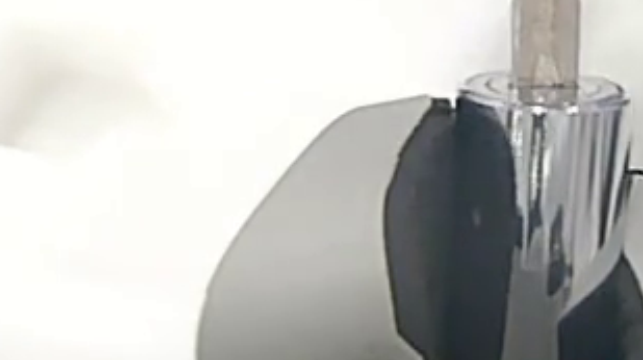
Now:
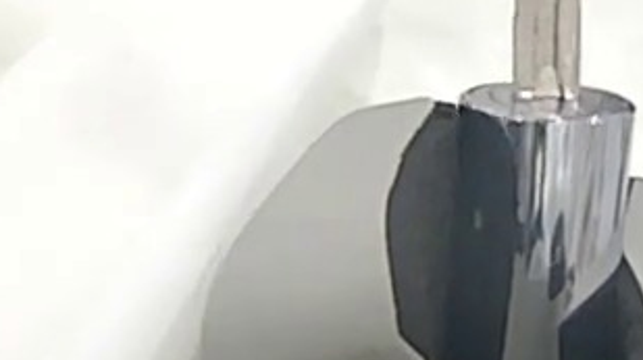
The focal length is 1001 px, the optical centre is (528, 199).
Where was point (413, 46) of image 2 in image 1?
out of view
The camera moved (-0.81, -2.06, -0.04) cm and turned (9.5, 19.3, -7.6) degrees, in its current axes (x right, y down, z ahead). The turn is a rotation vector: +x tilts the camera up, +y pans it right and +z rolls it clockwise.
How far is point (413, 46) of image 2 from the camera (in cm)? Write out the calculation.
In image 1: out of view, so can't triangulate
Estimated depth ≈ 39.8 cm
